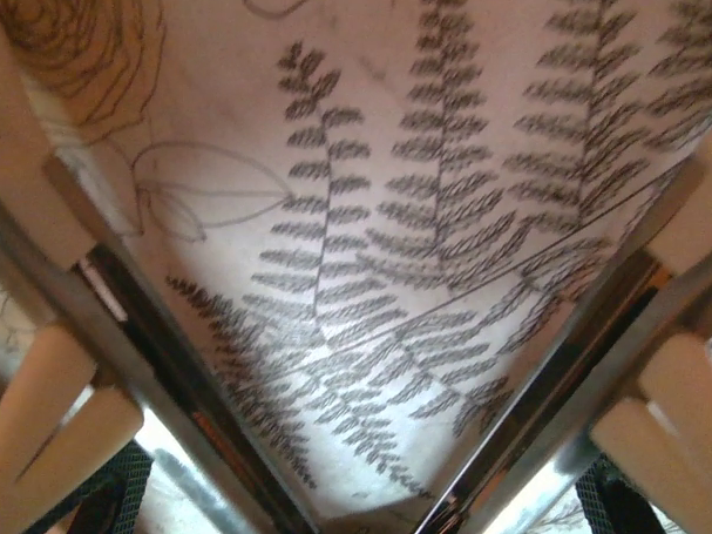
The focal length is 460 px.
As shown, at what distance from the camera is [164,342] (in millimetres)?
79

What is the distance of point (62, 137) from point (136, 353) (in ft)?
0.118

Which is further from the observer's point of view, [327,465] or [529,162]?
[327,465]

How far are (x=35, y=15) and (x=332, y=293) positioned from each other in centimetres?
6.0

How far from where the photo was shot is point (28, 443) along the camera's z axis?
59 millimetres

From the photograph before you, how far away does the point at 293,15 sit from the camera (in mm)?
62

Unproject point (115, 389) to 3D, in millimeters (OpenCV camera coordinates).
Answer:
(-38, 19, 72)

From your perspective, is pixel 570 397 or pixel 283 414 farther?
pixel 283 414

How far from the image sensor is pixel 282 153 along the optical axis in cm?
7.1

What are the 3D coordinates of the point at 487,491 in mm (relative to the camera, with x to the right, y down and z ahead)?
(26, 44, 89)

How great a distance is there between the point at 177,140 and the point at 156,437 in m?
0.050

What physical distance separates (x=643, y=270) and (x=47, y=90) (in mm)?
93

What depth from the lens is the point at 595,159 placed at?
0.070 meters

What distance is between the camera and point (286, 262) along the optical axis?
80mm

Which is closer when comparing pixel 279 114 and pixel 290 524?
pixel 279 114

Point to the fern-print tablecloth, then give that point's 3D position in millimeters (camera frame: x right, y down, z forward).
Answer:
[419,218], at (10, -8, 75)

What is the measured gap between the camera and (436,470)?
0.103m

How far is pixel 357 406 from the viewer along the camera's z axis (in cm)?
9.5
